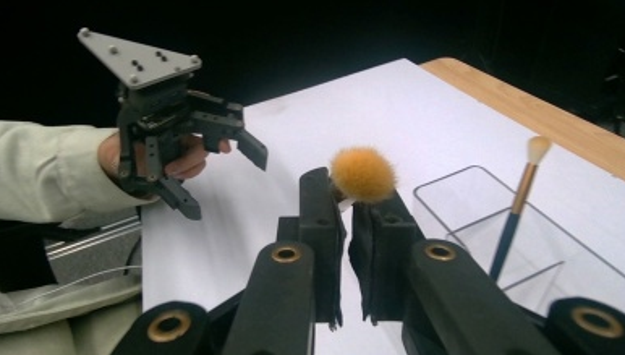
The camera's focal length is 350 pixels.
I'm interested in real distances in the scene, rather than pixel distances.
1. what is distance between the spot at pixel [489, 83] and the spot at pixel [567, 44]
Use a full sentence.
Taking depth into account, the spot at pixel [489, 83] and the spot at pixel [567, 44] are 119 centimeters apart.
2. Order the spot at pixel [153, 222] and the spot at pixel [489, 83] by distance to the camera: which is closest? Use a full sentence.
When the spot at pixel [153, 222] and the spot at pixel [489, 83] are compared by distance to the camera, the closer is the spot at pixel [153, 222].
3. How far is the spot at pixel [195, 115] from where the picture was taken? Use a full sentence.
Looking through the camera, the spot at pixel [195, 115] is about 33 centimeters away.
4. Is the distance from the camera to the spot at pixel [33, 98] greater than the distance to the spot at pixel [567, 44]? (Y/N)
N
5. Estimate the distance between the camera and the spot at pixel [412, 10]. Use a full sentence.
In this image, the depth of the spot at pixel [412, 10] is roughly 117 centimeters.
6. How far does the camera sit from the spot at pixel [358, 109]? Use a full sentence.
The distance between the camera and the spot at pixel [358, 109] comes out to 55 centimeters.
